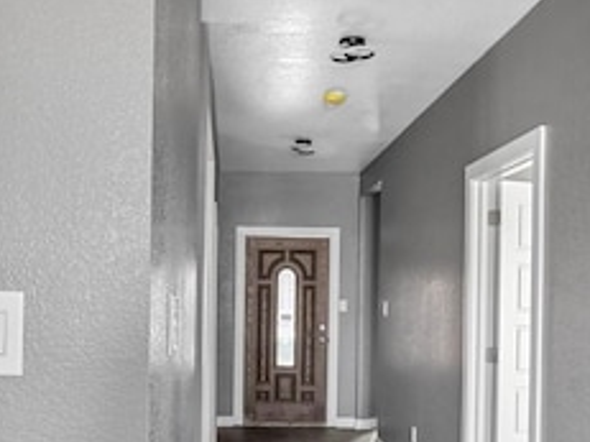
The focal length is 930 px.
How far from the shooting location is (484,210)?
16.7 feet

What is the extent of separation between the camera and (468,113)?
205 inches

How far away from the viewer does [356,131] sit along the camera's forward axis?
7.09 metres

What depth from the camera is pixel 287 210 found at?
922 centimetres

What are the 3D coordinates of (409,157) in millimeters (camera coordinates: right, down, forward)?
(820, -448, 6868)

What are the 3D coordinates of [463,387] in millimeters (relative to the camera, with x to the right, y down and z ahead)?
(923, 923, 5140)

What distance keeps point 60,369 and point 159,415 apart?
1.09 feet

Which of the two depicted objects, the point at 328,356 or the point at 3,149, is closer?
the point at 3,149

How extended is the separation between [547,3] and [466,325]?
1.86 metres

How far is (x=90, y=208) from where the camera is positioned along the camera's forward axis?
1.35 metres

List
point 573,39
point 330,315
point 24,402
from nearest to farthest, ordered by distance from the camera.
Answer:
point 24,402
point 573,39
point 330,315

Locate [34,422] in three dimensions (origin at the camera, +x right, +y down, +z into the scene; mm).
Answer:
(-382, 296, 1316)

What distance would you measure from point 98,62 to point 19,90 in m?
0.12

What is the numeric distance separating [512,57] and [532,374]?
1483 millimetres

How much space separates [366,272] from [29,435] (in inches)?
315

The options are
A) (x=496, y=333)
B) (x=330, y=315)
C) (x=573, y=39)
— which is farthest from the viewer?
(x=330, y=315)

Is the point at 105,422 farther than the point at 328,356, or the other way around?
the point at 328,356

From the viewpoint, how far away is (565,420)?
3.58 meters

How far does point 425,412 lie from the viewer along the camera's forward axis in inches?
242

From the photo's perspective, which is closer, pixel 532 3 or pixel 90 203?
pixel 90 203

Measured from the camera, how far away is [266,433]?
28.4 ft

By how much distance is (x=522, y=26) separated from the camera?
4309 mm

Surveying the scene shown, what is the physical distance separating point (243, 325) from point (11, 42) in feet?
25.9
